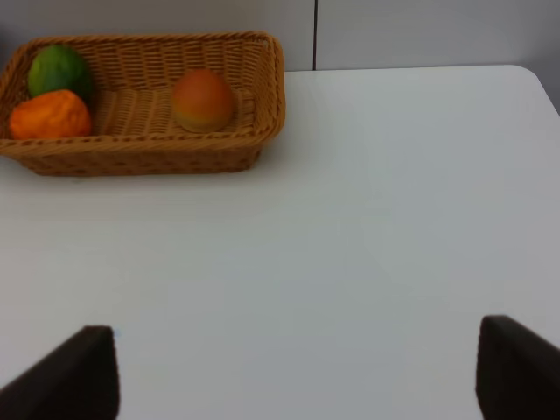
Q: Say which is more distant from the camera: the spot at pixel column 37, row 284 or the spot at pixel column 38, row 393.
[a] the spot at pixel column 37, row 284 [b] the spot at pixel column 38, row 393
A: [a]
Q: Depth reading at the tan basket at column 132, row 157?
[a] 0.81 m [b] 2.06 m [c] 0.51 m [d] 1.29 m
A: [c]
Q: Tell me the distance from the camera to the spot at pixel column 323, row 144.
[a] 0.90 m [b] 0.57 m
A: [b]
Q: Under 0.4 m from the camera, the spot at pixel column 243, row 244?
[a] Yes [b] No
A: [b]
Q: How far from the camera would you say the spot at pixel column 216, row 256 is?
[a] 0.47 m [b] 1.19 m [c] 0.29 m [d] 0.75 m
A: [a]
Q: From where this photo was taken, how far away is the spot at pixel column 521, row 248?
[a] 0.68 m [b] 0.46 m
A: [b]
